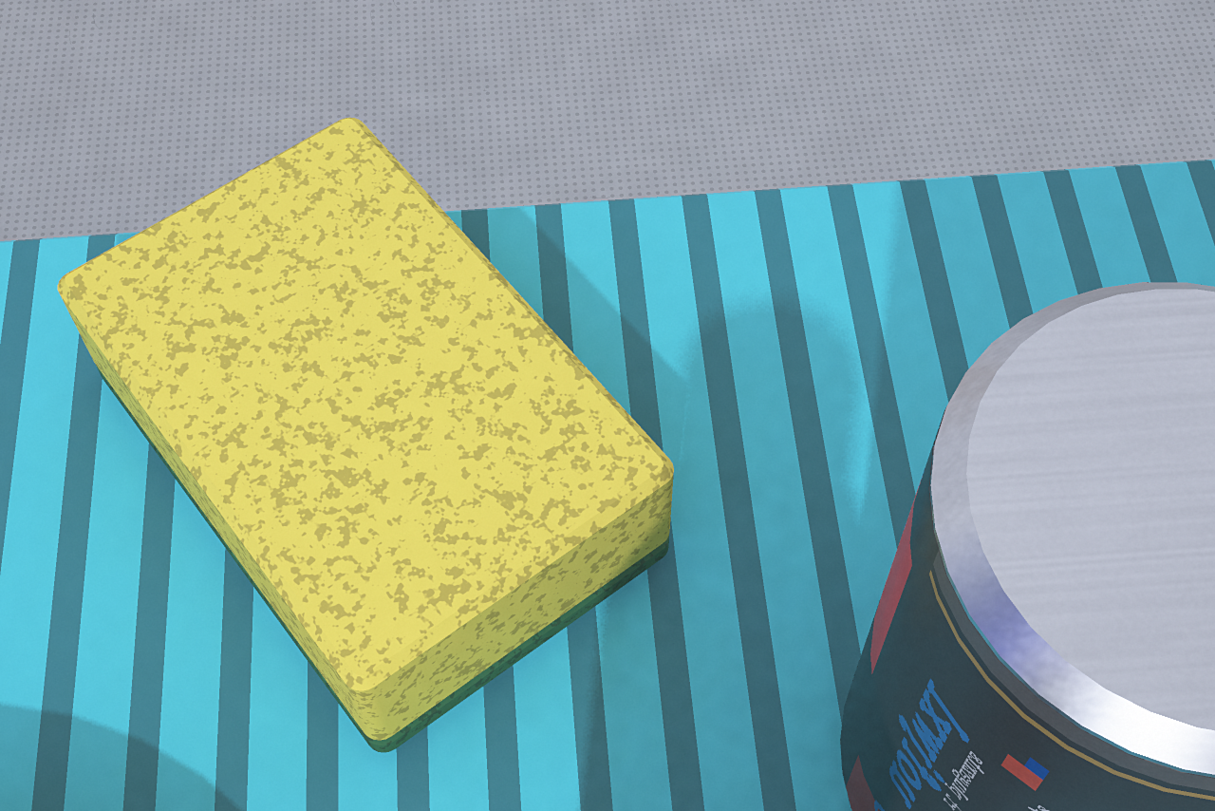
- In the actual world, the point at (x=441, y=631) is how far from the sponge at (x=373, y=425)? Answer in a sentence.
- I get 4.4 cm.
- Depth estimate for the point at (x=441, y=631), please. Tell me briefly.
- Roughly 28.6 cm from the viewpoint.
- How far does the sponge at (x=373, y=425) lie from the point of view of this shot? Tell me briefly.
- 30.6 cm from the camera.
